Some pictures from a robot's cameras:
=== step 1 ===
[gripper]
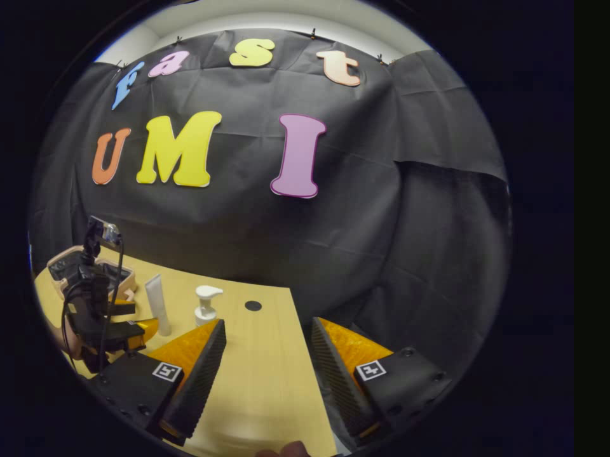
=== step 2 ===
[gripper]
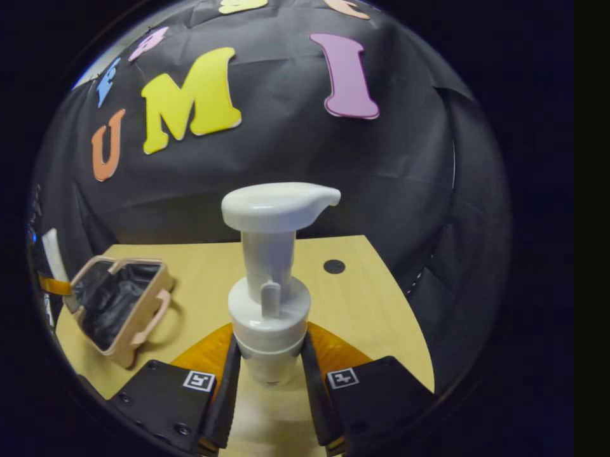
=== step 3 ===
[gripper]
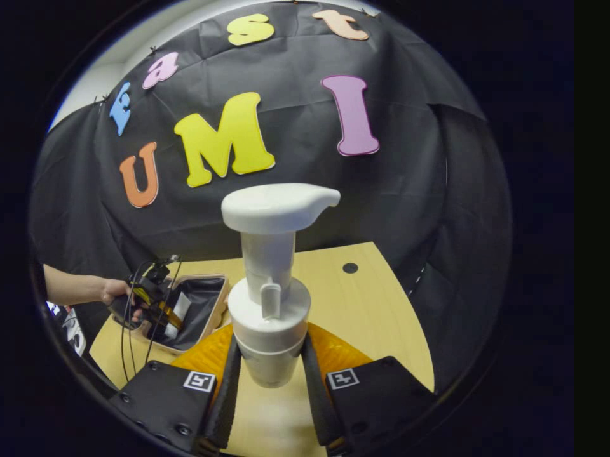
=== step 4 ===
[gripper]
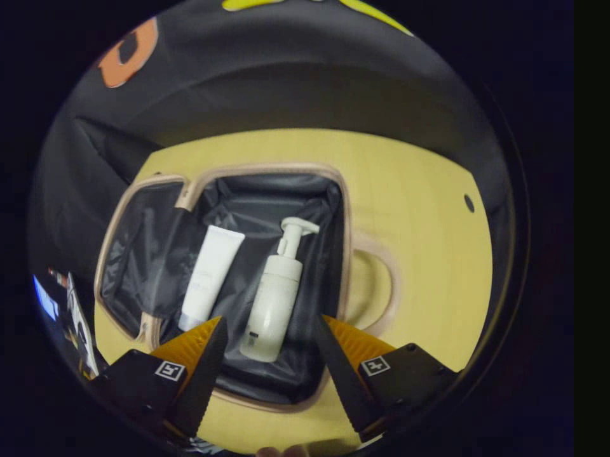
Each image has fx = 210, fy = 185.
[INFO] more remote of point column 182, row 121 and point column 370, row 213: point column 182, row 121
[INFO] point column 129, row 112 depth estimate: 31.1 cm
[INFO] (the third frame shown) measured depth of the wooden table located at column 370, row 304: 51.6 cm
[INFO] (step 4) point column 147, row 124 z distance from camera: 38.1 cm
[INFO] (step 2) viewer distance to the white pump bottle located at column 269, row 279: 8.3 cm
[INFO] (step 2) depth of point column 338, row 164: 55.5 cm
